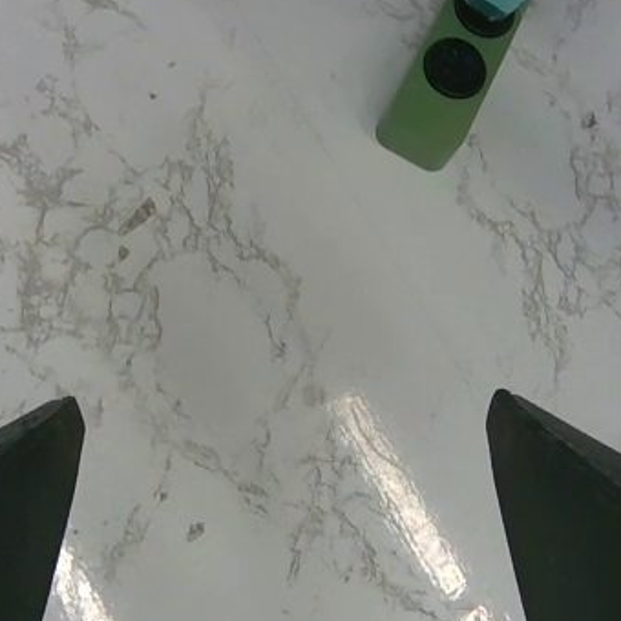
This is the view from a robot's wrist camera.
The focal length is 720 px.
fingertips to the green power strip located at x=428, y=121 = 29 centimeters
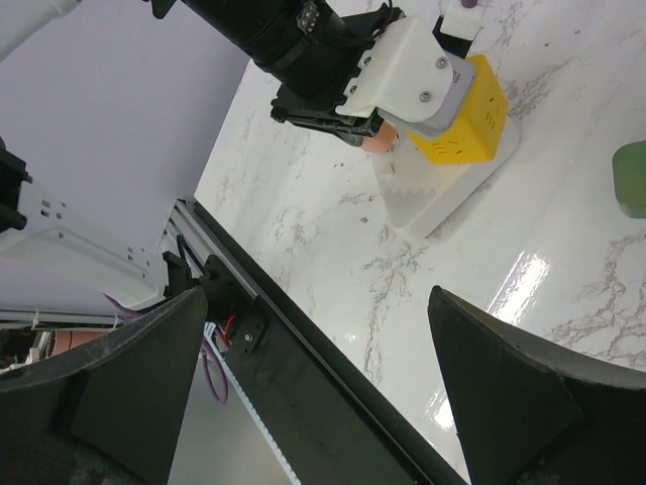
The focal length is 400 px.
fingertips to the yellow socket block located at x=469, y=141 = 22 centimeters
